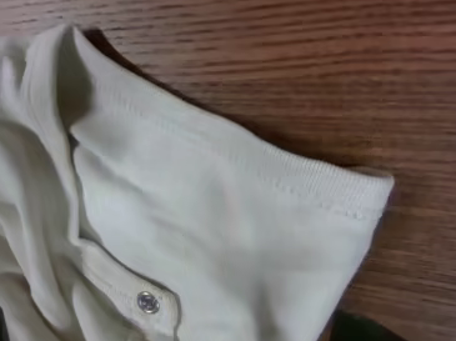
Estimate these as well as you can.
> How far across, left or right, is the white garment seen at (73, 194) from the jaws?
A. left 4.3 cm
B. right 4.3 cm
A.
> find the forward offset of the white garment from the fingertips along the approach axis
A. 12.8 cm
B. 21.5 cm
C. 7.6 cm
C.
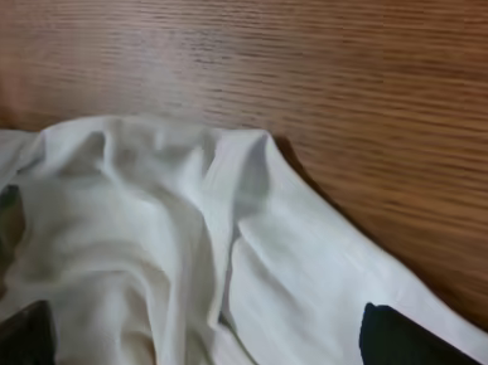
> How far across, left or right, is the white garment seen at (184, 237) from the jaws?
Left 1.5 cm.
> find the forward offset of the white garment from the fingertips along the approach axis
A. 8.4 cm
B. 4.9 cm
A.
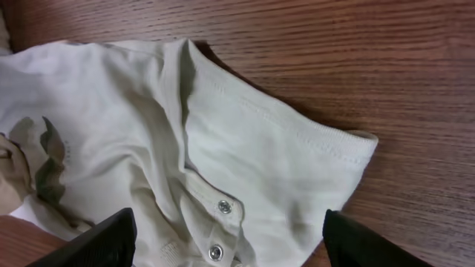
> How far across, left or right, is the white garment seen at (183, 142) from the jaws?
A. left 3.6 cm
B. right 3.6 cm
A.
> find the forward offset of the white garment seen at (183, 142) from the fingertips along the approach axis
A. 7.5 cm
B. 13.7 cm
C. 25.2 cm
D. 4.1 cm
A.
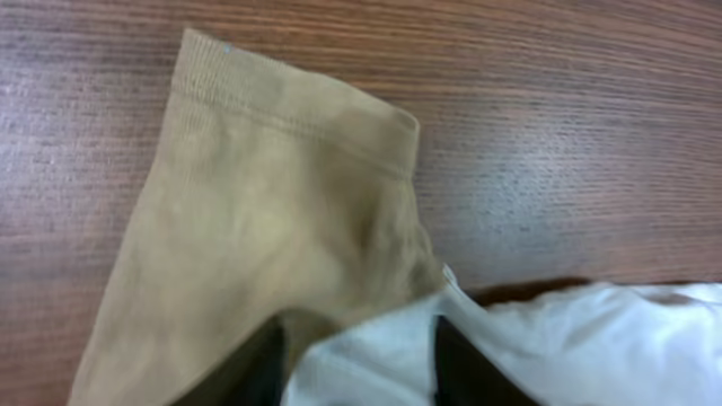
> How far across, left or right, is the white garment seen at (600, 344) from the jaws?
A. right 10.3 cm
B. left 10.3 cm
A.
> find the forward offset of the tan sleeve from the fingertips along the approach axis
1.9 cm.
